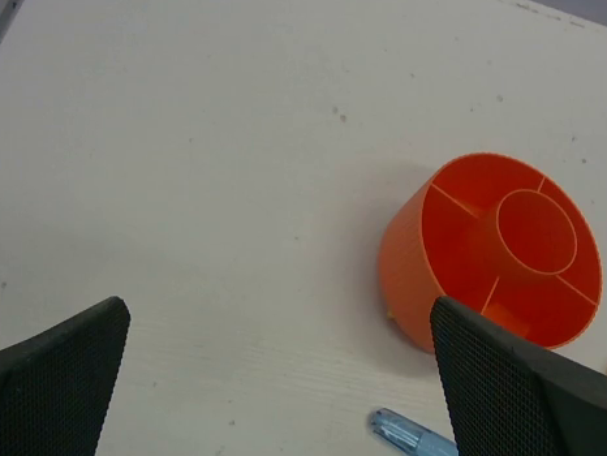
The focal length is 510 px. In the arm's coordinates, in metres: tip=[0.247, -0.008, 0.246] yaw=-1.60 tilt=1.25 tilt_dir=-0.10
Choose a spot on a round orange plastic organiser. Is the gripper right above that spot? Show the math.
Round orange plastic organiser: pixel (491, 236)
Where the gripper would land: (220, 408)
Error right in the image ≈ 0.161 m
Error up in the image ≈ 0.097 m
Image right, in the arm's axes = (cos(yaw), sin(yaw)) = (cos(-1.60), sin(-1.60)) = (-0.029, -1.000)
Image up, in the arm's axes = (-sin(yaw), cos(yaw)) = (1.000, -0.029)
Move = error right × image right + error up × image up = 0.161 × (-0.029, -1.000) + 0.097 × (1.000, -0.029) = (0.092, -0.164) m
New position = tip + move = (0.247, -0.008) + (0.092, -0.164) = (0.339, -0.172) m
Length of the move = √(0.092² + (-0.164)²) = 0.188 m
Lined up (within 0.02 m)? 0.188 ≥ 0.02, so no
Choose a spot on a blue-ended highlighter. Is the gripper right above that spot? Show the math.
Blue-ended highlighter: pixel (437, 454)
Where the gripper would land: (220, 408)
Error right in the image ≈ 0.159 m
Error up in the image ≈ -0.032 m
Image right, in the arm's axes = (cos(yaw), sin(yaw)) = (cos(-1.60), sin(-1.60)) = (-0.029, -1.000)
Image up, in the arm's axes = (-sin(yaw), cos(yaw)) = (1.000, -0.029)
Move = error right × image right + error up × image up = 0.159 × (-0.029, -1.000) + (-0.032) × (1.000, -0.029) = (-0.037, -0.158) m
New position = tip + move = (0.247, -0.008) + (-0.037, -0.158) = (0.210, -0.166) m
Length of the move = √((-0.037)² + (-0.158)²) = 0.162 m
Lined up (within 0.02 m)? 0.162 ≥ 0.02, so no
